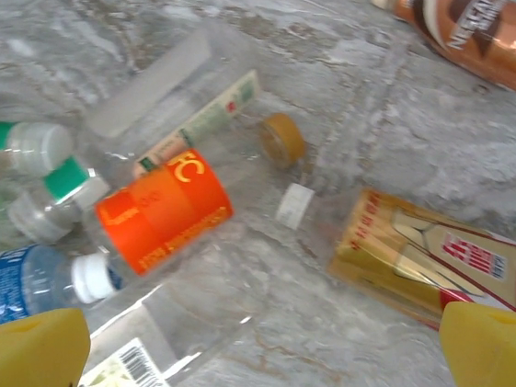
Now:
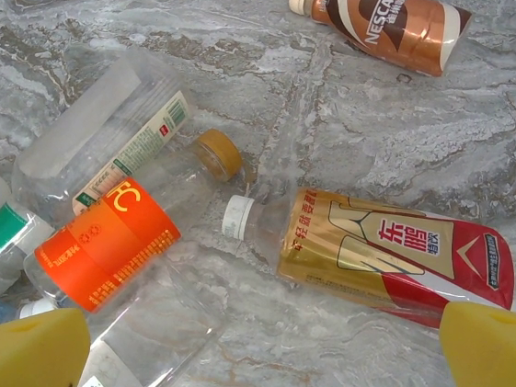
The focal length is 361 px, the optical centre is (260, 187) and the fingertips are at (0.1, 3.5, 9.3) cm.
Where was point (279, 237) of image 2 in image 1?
[335, 233]
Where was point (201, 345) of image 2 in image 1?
[236, 326]
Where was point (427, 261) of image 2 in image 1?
[489, 284]
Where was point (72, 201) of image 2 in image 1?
[133, 164]
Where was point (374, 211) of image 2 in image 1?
[440, 224]
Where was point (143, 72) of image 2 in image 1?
[218, 45]
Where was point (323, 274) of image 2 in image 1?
[376, 278]
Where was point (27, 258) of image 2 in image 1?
[86, 212]
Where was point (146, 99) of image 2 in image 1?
[217, 73]
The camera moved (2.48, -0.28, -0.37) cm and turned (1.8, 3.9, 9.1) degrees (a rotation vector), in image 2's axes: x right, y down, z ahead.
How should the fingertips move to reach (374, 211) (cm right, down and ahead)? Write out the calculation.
In image 1: (440, 224)
Lens distortion: small
Corrected for the turn = (440, 224) rotated by (-1.8, -3.9, -9.1) degrees = (415, 208)
Shift in x = 415 − 374 = 41 px
Pixels from centre = 415 − 260 = 155 px
Depth = (focal length × move right − pixels from centre × move ahead) / shift = (361 × 2.48 − 155 × (-0.37)) / 41 = (895.28 − (-57.35)) / 41 = 952.63 / 41 = 23.2 cm
Right of the camera = (x − centre x) × depth / focal length = (374 − 260) × 23.2 / 361 = 7.3 cm
Down from the camera = (y − centre y) × depth / focal length = (211 − 187) × 23.2 / 361 = 1.5 cm
Offset = (right, down, depth) − fingertips = (7.3, 1.5, 23.2) − (0.1, 3.5, 9.3) = (7.2, -2.0, 13.9) cm
Between the fingers? no
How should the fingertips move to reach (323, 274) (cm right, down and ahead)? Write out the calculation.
In image 1: (376, 278)
Lens distortion: small
Corrected for the turn = (376, 278) rotated by (-1.8, -3.9, -9.1) degrees = (364, 271)
Shift in x = 364 − 323 = 41 px
Pixels from centre = 364 − 260 = 104 px
Depth = (focal length × move right − pixels from centre × move ahead) / shift = (361 × 2.48 − 104 × (-0.37)) / 41 = (895.28 − (-38.48)) / 41 = 933.76 / 41 = 22.8 cm
Right of the camera = (x − centre x) × depth / focal length = (323 − 260) × 22.8 / 361 = 4.0 cm
Down from the camera = (y − centre y) × depth / focal length = (274 − 187) × 22.8 / 361 = 5.5 cm
Offset = (right, down, depth) − fingertips = (4.0, 5.5, 22.8) − (0.1, 3.5, 9.3) = (3.9, 2.0, 13.5) cm
Between the fingers? no
